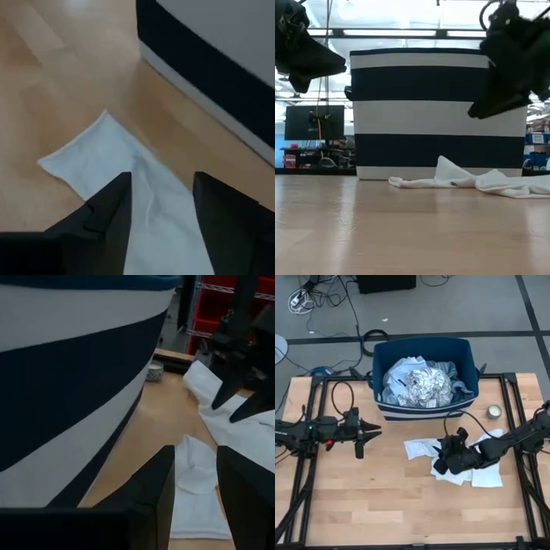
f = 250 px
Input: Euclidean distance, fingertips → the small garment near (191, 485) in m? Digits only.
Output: 0.246
